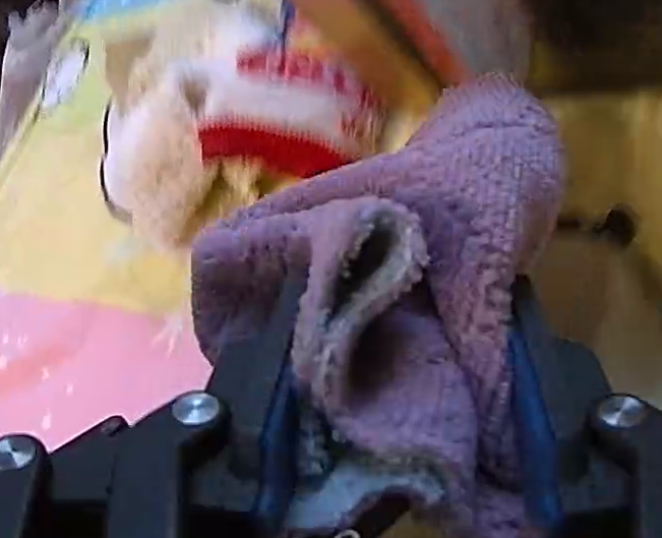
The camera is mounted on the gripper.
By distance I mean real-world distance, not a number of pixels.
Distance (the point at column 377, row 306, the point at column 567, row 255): 102 mm.
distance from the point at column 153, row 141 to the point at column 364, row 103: 96 mm.
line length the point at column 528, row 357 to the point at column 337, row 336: 30 mm.
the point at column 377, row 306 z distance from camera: 105 mm.
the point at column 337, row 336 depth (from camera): 101 mm.
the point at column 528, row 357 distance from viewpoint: 95 mm.
